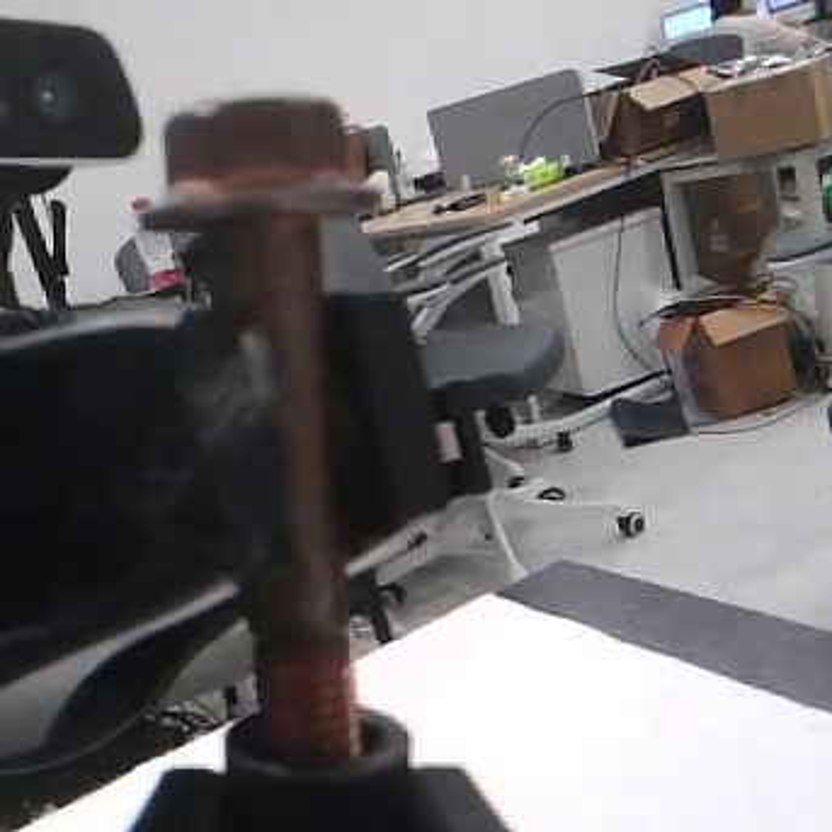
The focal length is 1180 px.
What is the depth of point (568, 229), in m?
3.680
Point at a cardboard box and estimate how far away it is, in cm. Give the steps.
Position in the image: (777, 110)
Endpoints: (767, 72), (784, 148)
Apparent size = sqrt((784 - 767)^2 + (148 - 72)^2) = 78 px
Physical size: about 20.5 cm
Depth = focal length * physical size / apparent size = 1180 * 20.5 / 78 = 310.1 cm
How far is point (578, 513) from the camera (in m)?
3.141
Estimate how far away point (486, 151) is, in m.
3.850
